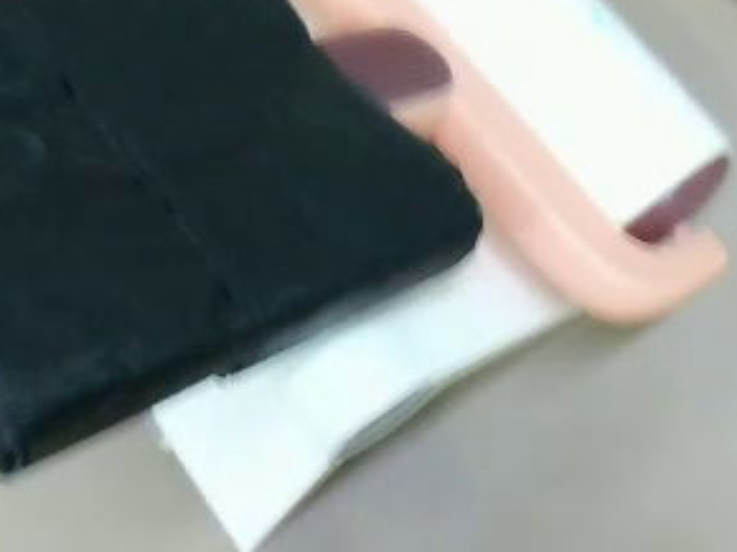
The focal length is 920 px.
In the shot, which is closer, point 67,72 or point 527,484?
point 67,72

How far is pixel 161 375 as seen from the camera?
11.6cm

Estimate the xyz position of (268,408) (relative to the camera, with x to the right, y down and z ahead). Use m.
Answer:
(-0.022, 0.029, 0.200)

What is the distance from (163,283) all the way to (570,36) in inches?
4.51

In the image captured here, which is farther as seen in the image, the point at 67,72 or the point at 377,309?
the point at 377,309

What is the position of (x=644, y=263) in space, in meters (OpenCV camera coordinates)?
(0.055, -0.003, 0.179)

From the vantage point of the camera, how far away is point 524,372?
0.24 metres

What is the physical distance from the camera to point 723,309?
23.0cm

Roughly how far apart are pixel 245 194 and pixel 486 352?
61 mm

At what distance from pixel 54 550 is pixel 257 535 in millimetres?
67

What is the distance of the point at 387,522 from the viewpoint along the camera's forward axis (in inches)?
9.29

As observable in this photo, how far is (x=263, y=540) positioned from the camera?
0.789 feet

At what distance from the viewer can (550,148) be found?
0.605 feet

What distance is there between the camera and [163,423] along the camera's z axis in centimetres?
24.5

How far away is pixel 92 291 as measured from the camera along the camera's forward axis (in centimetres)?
11.6

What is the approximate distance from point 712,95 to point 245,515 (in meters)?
0.17

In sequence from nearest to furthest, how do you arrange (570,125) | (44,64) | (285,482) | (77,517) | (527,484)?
(44,64), (570,125), (285,482), (527,484), (77,517)

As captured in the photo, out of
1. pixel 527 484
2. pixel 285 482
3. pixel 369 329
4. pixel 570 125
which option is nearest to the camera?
pixel 369 329

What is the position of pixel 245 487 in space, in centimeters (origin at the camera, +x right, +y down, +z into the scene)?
(-3.1, 5.2, 22.2)

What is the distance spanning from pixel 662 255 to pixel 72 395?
12.4cm

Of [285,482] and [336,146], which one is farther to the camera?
[285,482]

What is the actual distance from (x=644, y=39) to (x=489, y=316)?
0.390 ft

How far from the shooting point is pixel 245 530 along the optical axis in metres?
0.23
